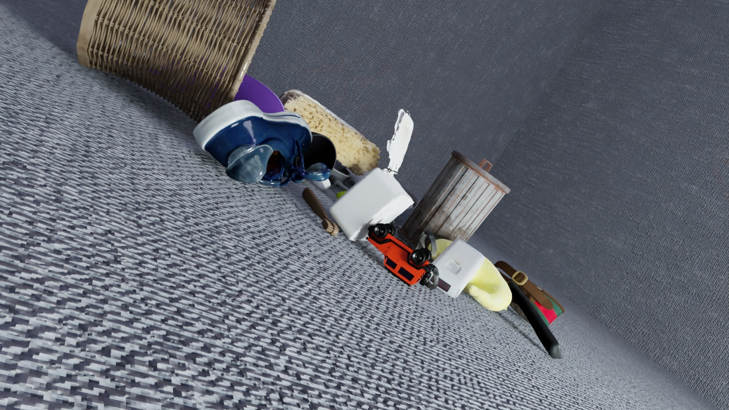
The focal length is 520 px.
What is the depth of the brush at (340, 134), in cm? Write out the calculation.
Opposite edges: (283, 93), (376, 167)
True span parallel to the image plane ≈ 25.0 cm
Span in pixels = √((376 − 283)² + (167 − 93)²) = 119 px
Depth = focal length × true span ÷ span in pixels = 520 × 25.0 ÷ 119 = 109.2 cm
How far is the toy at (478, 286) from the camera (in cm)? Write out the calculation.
Opposite edges: (437, 239), (507, 308)
True span parallel to the image plane ≈ 16.9 cm
Span in pixels = √((507 − 437)² + (308 − 239)²) = 98 px
Depth = focal length × true span ÷ span in pixels = 520 × 16.9 ÷ 98 = 89.7 cm
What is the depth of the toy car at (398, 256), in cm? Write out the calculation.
Opposite edges: (368, 232), (438, 281)
True span parallel to the image plane ≈ 11.1 cm
Span in pixels = √((438 − 368)² + (281 − 232)²) = 85 px
Depth = focal length × true span ÷ span in pixels = 520 × 11.1 ÷ 85 = 67.9 cm
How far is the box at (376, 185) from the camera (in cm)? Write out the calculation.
Opposite edges: (413, 122), (339, 227)
True span parallel to the image plane ≈ 17.8 cm
Span in pixels = √((413 − 339)² + (227 − 122)²) = 128 px
Depth = focal length × true span ÷ span in pixels = 520 × 17.8 ÷ 128 = 72.3 cm
